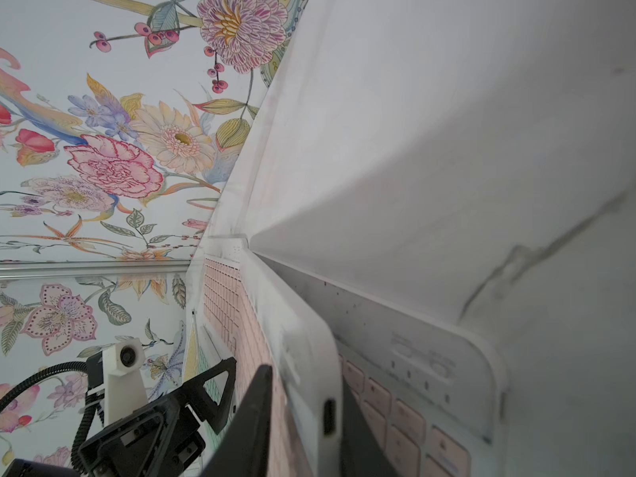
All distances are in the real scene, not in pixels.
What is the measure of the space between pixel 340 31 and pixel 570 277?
16.6 centimetres

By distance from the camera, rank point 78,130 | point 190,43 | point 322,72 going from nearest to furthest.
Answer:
point 322,72 → point 190,43 → point 78,130

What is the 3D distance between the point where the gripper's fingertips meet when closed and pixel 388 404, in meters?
0.05

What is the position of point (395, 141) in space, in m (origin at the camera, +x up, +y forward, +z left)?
(0.042, 0.127, -0.036)

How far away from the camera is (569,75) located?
0.08 metres

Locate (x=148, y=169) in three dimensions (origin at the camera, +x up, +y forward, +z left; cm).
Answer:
(10.6, 41.0, 27.7)

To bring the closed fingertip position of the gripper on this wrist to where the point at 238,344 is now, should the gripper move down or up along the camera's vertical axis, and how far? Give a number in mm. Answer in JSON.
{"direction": "down", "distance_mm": 67}

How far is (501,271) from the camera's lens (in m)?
0.09

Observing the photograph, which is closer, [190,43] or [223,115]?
[190,43]

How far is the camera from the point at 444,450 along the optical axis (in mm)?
99

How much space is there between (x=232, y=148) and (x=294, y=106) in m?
0.22

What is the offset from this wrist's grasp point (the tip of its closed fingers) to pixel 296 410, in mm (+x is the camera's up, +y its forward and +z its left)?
(-2, -13, -1)

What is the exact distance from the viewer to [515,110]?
3.47 inches

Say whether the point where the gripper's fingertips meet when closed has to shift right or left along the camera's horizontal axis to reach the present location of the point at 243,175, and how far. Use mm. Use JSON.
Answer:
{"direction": "left", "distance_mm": 88}

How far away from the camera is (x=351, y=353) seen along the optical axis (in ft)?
0.46

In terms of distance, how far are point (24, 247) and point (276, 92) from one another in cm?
70.6

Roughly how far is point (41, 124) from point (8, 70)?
0.07 metres

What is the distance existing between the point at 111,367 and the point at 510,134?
1.152ft

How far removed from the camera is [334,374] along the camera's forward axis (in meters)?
0.07

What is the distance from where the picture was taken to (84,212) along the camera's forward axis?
19.07 inches

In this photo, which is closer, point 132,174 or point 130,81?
point 130,81

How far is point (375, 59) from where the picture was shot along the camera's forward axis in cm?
13.8

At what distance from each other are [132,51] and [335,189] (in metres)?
0.27

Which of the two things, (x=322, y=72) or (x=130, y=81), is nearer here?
(x=322, y=72)

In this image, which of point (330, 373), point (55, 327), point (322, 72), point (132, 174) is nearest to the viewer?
point (330, 373)

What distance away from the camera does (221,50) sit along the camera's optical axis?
0.892ft

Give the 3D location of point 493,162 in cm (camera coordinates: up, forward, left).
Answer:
(2.4, 9.3, -5.8)
